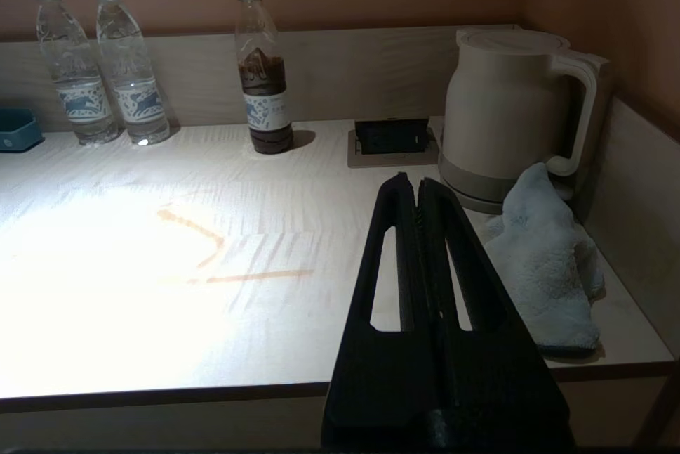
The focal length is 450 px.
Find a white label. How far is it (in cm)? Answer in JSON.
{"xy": [267, 116], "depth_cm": 64.0}
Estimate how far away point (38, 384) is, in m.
0.353
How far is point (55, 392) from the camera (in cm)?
34.7
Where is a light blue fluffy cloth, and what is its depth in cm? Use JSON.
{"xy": [542, 251], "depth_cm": 37.2}
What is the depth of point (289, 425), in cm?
37.6
